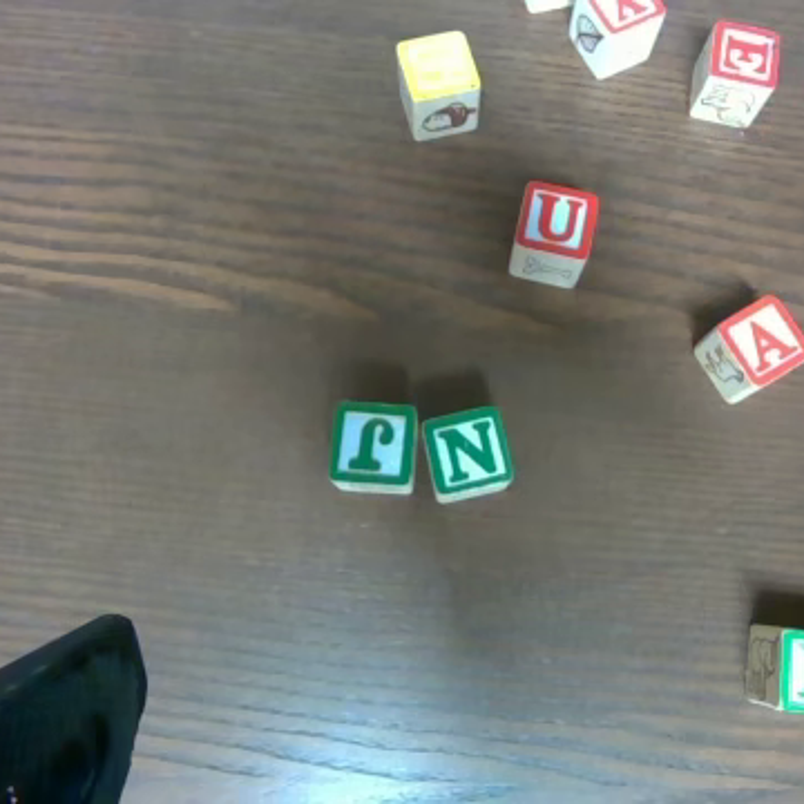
- Panning a tight window horizontally from the green-lettered cube located at (371, 443) toward the red-lettered cube located at (753, 347): is that a pan to the left or right?
- Right.
- Moving a pointer rightward across the image, is the red-lettered cube located at (753, 347) reached after the yellow block located at (436, 59)?
- Yes.
- Would at least one of these be false in the camera view: 'the green-lettered cube located at (371, 443) is right of the gripper', 'the gripper is left of the green-lettered cube located at (371, 443)'?
- Yes.
